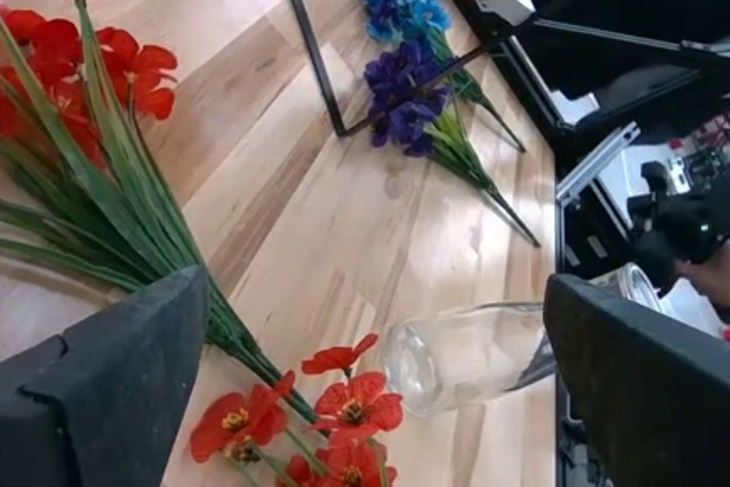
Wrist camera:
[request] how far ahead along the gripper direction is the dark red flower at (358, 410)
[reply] Roughly 0.065 meters.
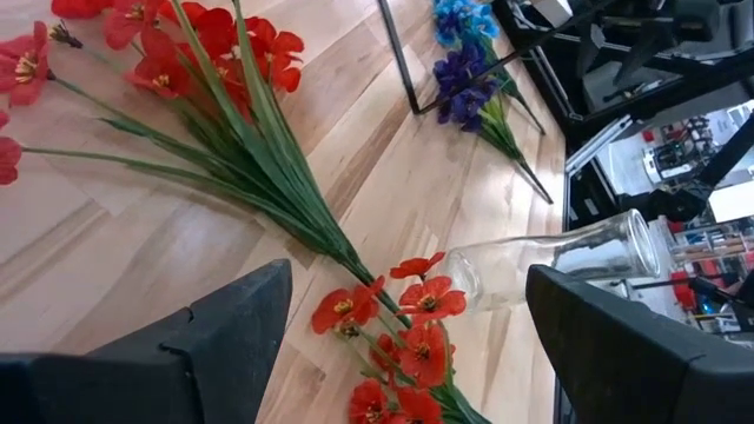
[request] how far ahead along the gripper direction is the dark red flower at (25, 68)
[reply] Roughly 0.062 meters.
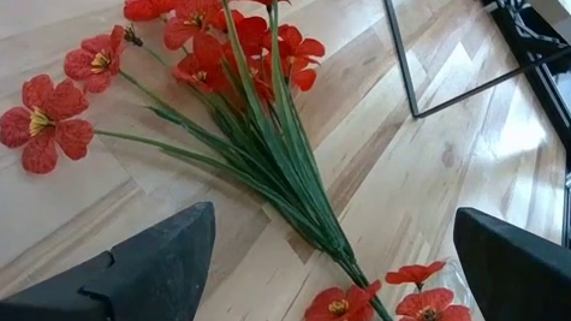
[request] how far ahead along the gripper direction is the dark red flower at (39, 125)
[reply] Roughly 0.049 meters.
